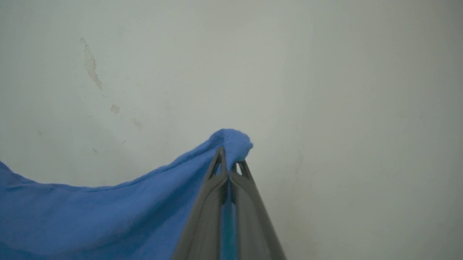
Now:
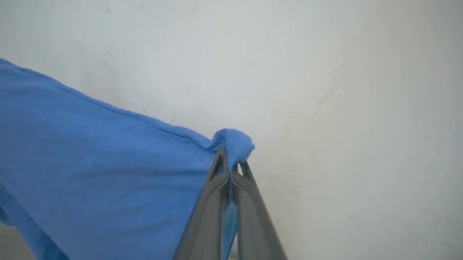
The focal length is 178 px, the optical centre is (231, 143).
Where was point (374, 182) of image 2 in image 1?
[384, 220]
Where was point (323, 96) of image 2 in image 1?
[301, 161]
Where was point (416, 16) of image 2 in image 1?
[348, 79]
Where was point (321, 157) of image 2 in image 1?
[323, 214]
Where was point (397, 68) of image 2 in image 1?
[352, 121]
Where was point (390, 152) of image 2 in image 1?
[384, 189]
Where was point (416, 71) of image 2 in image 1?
[369, 118]
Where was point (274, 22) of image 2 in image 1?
[234, 119]
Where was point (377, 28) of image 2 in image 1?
[320, 98]
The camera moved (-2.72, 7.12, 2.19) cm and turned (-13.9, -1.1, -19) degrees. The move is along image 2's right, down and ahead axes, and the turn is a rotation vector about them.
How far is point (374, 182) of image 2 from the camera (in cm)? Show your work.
In image 1: (384, 220)
Lens distortion: too large to triangulate
Depth ≈ 31.6 cm
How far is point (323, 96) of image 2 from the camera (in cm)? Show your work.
In image 1: (301, 161)
Lens distortion: small
With the camera's turn undone = (301, 161) rotated by (13.9, 1.1, 19) degrees = (302, 141)
Disparity in y = 141 - 96 = 45 px
Pixels from centre = 141 - 143 = -2 px
Depth = (focal length × move down - pixels from centre × move ahead) / disparity = (178 × 7.12 - (-2) × 2.19) / 45 = (1267.36 - (-4.38)) / 45 = 1271.74 / 45 = 28.3 cm
